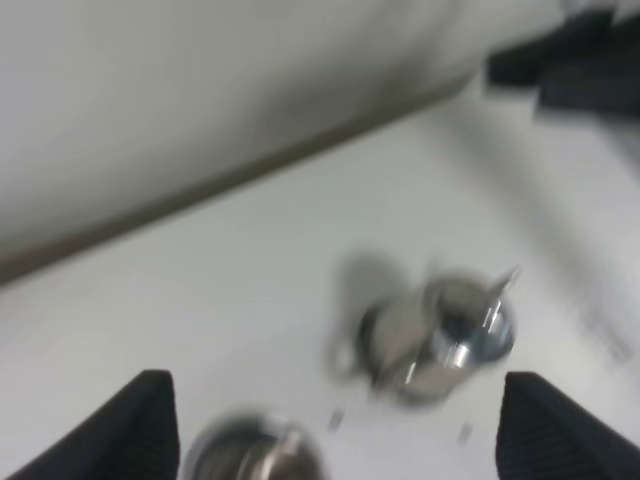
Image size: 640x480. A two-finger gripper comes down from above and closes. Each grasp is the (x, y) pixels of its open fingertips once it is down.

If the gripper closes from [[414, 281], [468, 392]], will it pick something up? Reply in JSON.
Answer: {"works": true}

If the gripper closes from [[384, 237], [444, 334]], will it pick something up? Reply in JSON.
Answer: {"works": false, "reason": "finger_hits_object"}

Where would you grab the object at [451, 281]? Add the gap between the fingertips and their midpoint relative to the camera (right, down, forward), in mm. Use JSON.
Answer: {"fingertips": [[416, 277], [483, 385]], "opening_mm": 90, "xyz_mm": [90, 63, 446]}

